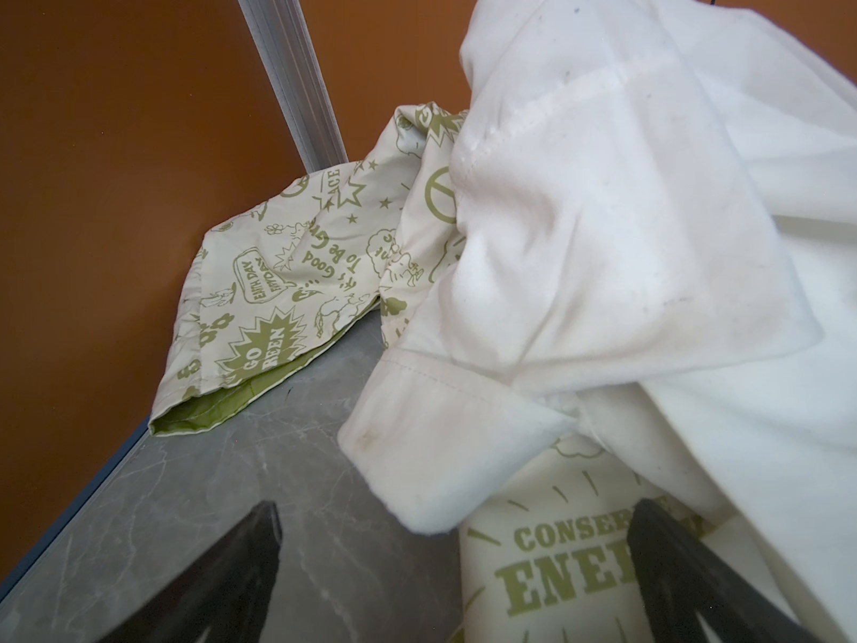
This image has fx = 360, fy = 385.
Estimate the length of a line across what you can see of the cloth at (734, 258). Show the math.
Physical span: about 15.4 cm
Edge pixels: (671, 494), (793, 39)
Span in pixels = sqrt((793 - 671)^2 + (494 - 39)^2) = 471 px
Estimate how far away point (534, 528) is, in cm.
10.5
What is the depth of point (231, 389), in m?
0.24
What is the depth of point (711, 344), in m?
0.10
